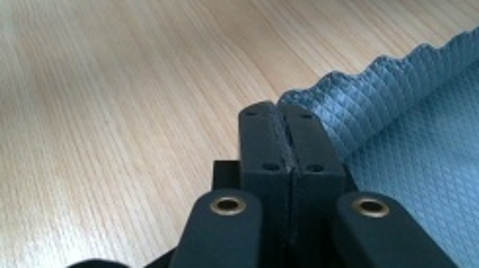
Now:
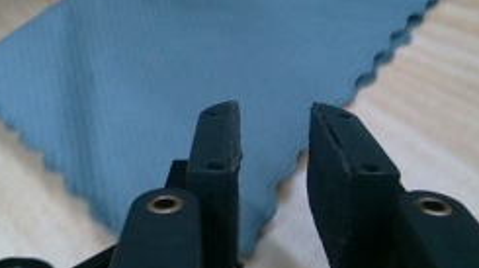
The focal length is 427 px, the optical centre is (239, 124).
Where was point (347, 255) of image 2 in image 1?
on the gripper
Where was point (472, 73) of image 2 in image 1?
out of view
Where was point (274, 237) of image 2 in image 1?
out of view
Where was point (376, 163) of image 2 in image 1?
on the gripper
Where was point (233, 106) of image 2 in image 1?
on the gripper
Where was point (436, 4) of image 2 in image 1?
out of view
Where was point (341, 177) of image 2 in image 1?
on the gripper
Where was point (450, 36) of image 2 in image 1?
out of view
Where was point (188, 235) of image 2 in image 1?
on the gripper
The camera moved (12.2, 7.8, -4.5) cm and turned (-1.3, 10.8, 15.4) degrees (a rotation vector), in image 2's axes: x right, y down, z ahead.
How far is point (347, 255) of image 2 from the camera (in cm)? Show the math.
Same point in image 1: it moves with the camera, so can't triangulate
Depth ≈ 7.6 cm
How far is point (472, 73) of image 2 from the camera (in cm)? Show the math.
Same point in image 1: out of view, so can't triangulate
Depth ≈ 16.2 cm
